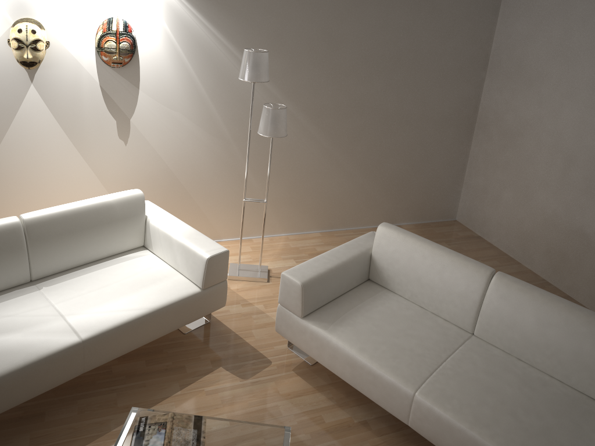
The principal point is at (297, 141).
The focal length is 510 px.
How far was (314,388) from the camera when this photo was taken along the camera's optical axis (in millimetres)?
2771

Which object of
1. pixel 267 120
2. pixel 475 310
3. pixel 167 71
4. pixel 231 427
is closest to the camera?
pixel 231 427

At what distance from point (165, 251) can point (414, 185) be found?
2.62 metres

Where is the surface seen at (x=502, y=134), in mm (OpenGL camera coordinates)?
(1855, 65, -4609)

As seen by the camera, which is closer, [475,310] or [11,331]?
[11,331]

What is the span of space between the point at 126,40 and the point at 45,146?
3.05 ft

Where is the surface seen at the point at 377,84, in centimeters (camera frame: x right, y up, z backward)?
(69, 49, -437)

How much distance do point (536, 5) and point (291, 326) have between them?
10.8 feet

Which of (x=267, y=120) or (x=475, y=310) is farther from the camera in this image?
(x=267, y=120)

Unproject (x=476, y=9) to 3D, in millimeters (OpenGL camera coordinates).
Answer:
(1587, 1173, -4518)

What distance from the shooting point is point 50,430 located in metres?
2.35

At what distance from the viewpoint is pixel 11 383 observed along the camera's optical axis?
2178 mm

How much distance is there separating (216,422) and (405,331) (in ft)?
3.51

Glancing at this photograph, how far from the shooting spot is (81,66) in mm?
3448

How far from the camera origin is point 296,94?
13.5 ft

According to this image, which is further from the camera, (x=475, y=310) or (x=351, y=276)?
(x=351, y=276)

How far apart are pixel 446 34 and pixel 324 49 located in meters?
1.18

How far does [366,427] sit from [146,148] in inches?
93.0

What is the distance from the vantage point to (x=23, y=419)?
2393 millimetres

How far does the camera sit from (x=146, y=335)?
8.75 ft

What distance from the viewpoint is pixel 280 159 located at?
167 inches

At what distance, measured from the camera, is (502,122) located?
4.61m

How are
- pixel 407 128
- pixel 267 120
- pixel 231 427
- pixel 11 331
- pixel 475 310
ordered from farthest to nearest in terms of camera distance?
pixel 407 128, pixel 267 120, pixel 475 310, pixel 11 331, pixel 231 427
